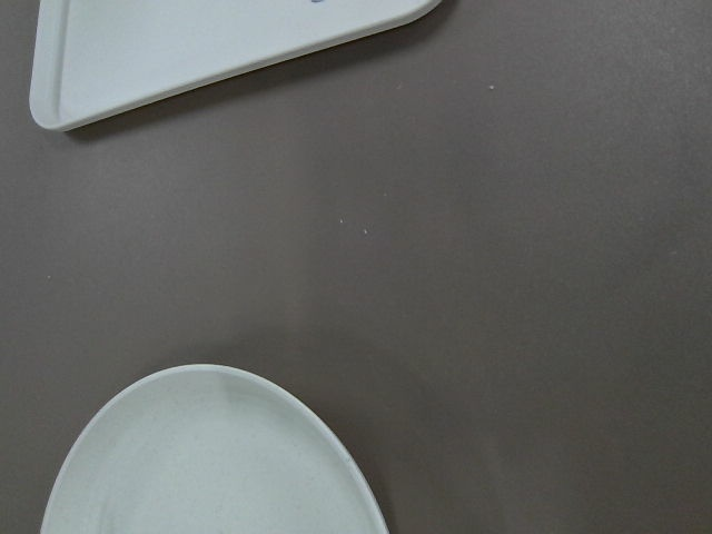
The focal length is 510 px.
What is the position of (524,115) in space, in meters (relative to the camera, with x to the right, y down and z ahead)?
(0.074, -0.067, 0.229)

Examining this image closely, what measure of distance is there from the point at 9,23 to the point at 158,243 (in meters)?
0.270

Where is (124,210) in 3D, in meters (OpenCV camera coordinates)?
(-0.145, -0.034, 0.319)

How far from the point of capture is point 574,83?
0.223 m

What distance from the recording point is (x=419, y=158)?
0.245 m

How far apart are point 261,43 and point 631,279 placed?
229 mm

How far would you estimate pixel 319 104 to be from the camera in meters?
0.274

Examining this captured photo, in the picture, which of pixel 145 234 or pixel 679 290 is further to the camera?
pixel 145 234

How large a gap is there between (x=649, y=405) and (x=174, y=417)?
213 millimetres

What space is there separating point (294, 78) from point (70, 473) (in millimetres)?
240

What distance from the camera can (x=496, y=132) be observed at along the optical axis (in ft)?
0.763

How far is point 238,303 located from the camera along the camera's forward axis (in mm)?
272

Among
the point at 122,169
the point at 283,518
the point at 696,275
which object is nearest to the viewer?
the point at 696,275

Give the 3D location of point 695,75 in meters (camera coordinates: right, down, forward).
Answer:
(0.135, -0.076, 0.204)

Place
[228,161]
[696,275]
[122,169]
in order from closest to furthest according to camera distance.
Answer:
[696,275] → [228,161] → [122,169]

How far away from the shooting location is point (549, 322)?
0.209 metres

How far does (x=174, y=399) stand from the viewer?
0.253m

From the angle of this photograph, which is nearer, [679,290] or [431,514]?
[679,290]

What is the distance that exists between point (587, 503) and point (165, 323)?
225mm

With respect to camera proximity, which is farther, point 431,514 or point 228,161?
point 228,161

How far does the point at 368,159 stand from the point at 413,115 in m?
0.030

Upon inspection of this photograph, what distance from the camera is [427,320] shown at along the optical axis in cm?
22.9

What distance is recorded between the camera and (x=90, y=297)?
1.041ft
